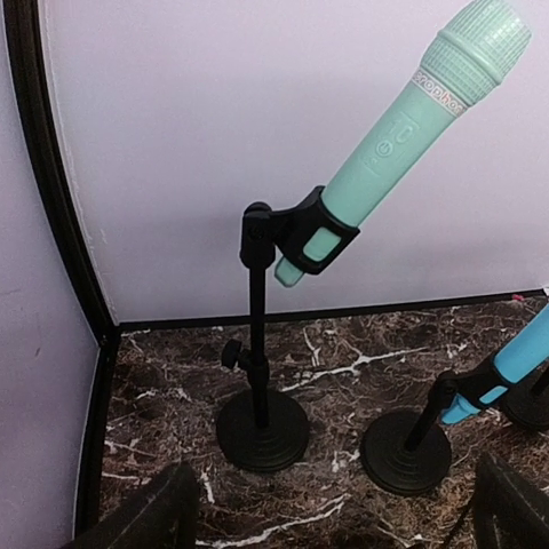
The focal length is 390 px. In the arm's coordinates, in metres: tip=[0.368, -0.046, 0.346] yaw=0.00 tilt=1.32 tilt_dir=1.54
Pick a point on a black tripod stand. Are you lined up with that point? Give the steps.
Black tripod stand: pixel (261, 423)
Where the gripper would land if lowered vertically: below the picture
Offset right in the picture ~ -0.049 m
Offset up in the picture ~ 0.186 m
Picture right, in the arm's axes = (cos(yaw), sin(yaw)) = (cos(0.00), sin(0.00)) = (1.000, 0.000)
Picture up, in the arm's axes = (-sin(yaw), cos(yaw)) = (0.000, 1.000)
Move = offset right * picture right + offset up * picture up = -0.049 * (1.000, 0.000) + 0.186 * (0.000, 1.000) = (-0.049, 0.186) m
Goal = tip + move = (0.368, -0.046) + (-0.049, 0.186) = (0.319, 0.140) m
Distance to move = sqrt((-0.049)**2 + 0.186**2) = 0.192 m
Lined up (within 0.02 m)? 0.192 >= 0.02, so no
